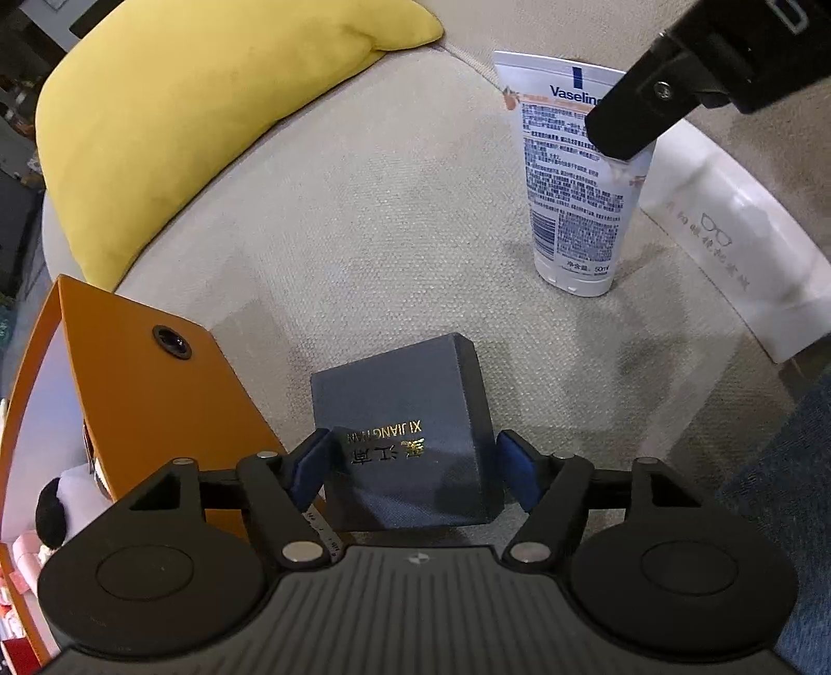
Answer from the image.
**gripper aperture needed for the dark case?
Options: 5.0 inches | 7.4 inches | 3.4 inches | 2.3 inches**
2.3 inches

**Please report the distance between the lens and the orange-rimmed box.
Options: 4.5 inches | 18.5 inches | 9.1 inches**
4.5 inches

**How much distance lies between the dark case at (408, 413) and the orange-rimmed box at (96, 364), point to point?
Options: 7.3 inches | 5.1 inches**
5.1 inches

